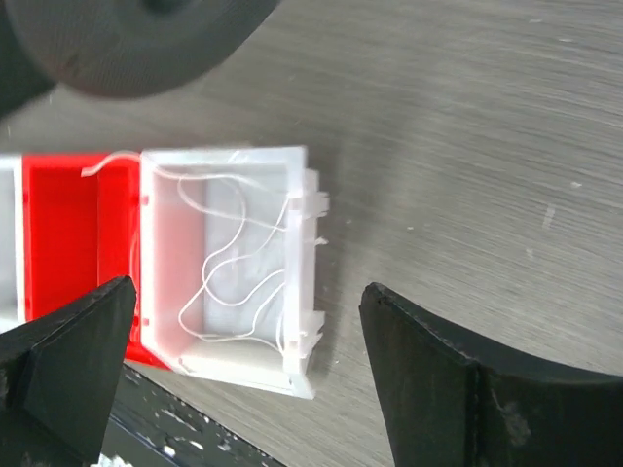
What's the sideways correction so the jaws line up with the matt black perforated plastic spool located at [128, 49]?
3 inches left

